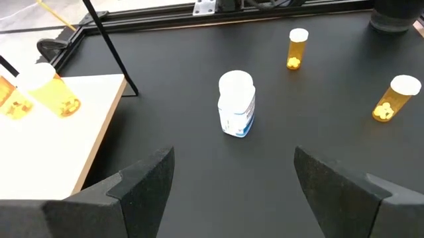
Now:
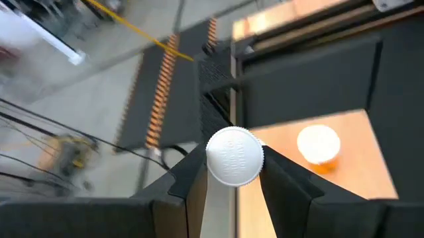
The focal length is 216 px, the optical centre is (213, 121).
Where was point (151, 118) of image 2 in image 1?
hidden
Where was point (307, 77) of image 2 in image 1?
[123, 53]
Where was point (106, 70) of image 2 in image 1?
[14, 34]
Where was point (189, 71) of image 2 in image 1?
hidden
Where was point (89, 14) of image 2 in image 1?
out of view
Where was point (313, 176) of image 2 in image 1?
on the gripper
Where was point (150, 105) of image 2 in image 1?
hidden
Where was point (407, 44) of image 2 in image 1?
[196, 43]
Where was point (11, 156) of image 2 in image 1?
out of view
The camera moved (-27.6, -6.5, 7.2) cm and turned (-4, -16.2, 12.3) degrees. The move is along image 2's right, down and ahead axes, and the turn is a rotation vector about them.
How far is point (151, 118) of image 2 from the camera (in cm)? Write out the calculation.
Same point in image 1: hidden, so can't triangulate
Depth by eye ≈ 195.9 cm
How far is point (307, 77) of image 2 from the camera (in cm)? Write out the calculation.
Same point in image 1: (123, 53)
Lens distortion: small
Without the rotation = (123, 53) rotated by (4, 16.2, -12.3) degrees = (174, 56)
Parallax in x = 174 − 307 = -133 px
Pixels from centre = 174 − 213 = -39 px
Depth = (focal length × move right − pixels from centre × move ahead) / parallax = (216 × (-27.6) − (-39) × 7.2) / (-133) = (-5961.6 − (-280.8)) / (-133) = -5680.8 / (-133) = 42.7 cm
